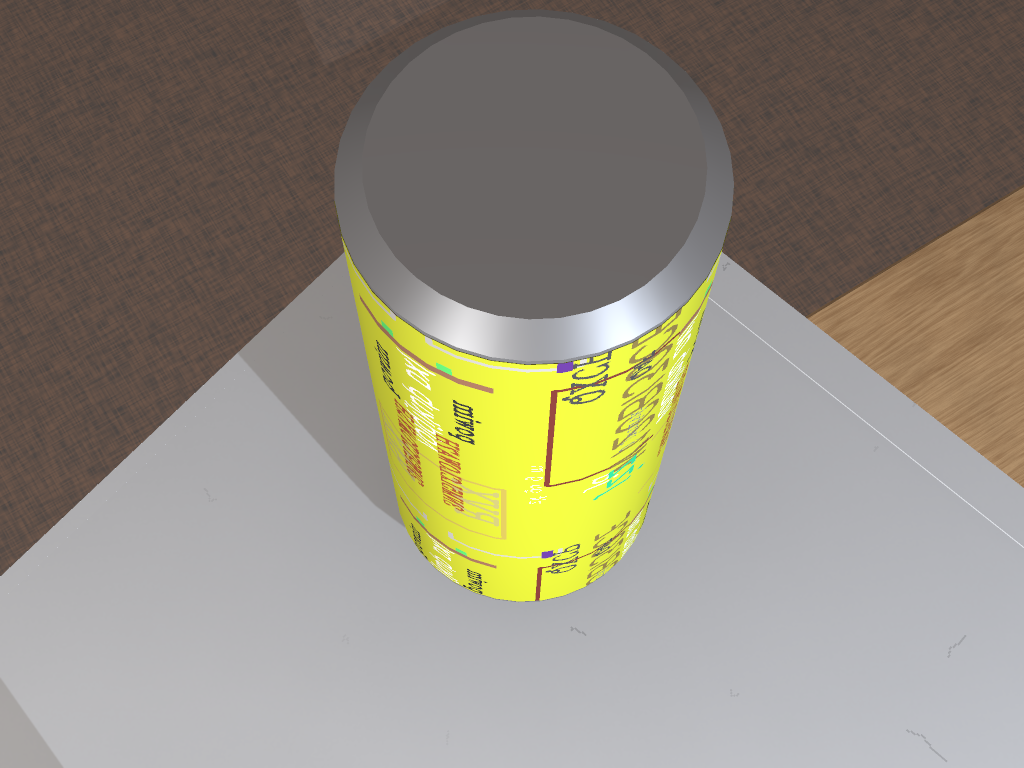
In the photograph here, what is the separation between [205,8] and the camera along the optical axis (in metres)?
1.720

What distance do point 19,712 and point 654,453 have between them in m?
0.141

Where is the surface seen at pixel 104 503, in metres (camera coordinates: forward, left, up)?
(0.325, 0.085, -0.025)

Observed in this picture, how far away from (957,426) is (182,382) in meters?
0.917

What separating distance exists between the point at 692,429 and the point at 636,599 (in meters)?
0.039

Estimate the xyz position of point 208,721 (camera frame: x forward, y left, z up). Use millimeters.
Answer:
(309, 60, -67)

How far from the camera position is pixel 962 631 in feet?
1.037

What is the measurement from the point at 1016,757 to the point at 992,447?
548mm

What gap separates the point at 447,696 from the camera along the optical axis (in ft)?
1.019

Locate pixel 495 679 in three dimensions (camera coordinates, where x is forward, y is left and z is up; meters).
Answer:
(0.312, 0.003, -0.059)

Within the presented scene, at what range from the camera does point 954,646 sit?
315 mm

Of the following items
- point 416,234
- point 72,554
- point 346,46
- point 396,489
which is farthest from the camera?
point 346,46

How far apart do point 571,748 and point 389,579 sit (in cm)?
5.0

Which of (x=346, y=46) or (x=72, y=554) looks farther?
(x=346, y=46)

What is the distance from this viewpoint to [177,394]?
155.0 cm

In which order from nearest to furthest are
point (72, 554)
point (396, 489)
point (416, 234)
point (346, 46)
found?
point (416, 234), point (396, 489), point (72, 554), point (346, 46)

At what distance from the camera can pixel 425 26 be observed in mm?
1713

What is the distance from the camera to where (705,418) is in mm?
333

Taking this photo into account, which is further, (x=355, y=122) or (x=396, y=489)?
(x=396, y=489)

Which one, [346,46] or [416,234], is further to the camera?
[346,46]

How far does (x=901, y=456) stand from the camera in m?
0.330

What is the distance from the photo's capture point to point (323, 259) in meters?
1.606

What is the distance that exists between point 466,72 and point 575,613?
14.2cm
